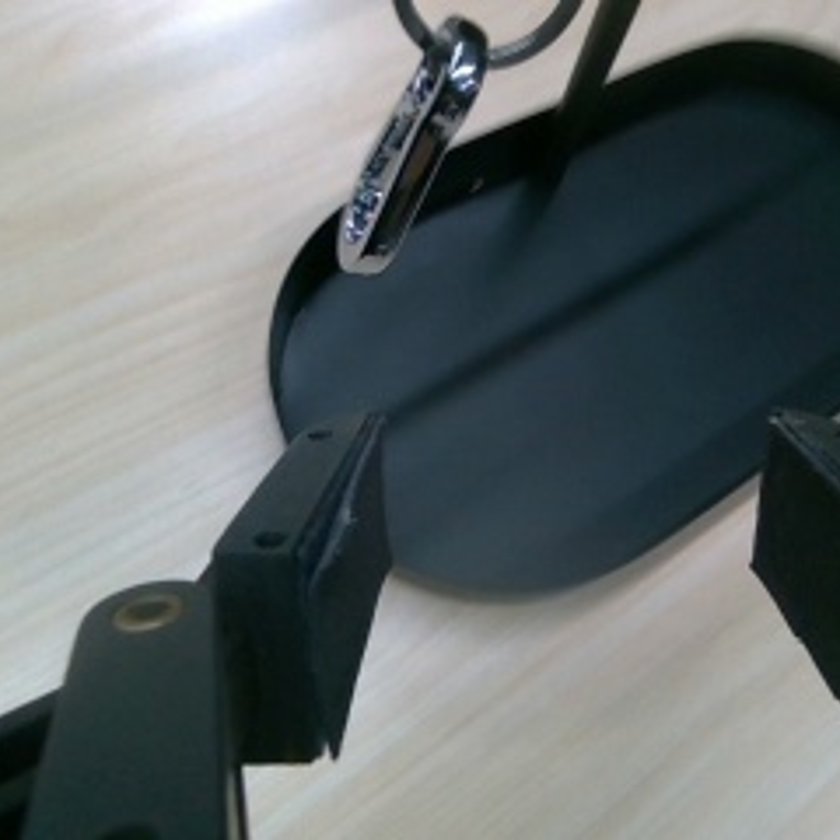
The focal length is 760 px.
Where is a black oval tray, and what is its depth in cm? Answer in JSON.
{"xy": [708, 285], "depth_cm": 30.7}
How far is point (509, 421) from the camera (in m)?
0.270
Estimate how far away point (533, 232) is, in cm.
30.0
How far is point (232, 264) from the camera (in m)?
0.274
